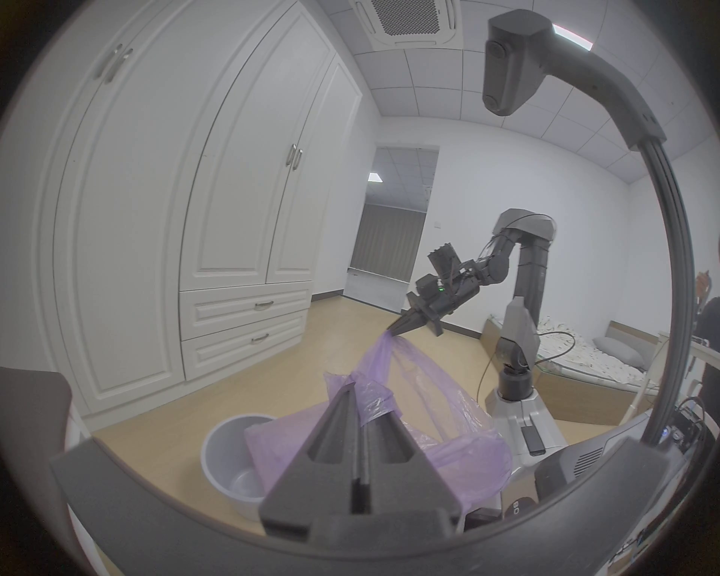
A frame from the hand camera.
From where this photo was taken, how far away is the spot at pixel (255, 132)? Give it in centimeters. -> 54.4 centimeters
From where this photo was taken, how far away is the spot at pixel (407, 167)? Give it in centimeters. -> 383.5 centimeters
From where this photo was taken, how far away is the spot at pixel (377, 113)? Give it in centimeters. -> 230.2 centimeters
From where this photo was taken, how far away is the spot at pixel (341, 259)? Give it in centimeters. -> 274.0 centimeters
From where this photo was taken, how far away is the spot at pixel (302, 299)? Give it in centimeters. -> 117.1 centimeters
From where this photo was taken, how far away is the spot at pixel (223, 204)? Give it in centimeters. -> 55.7 centimeters
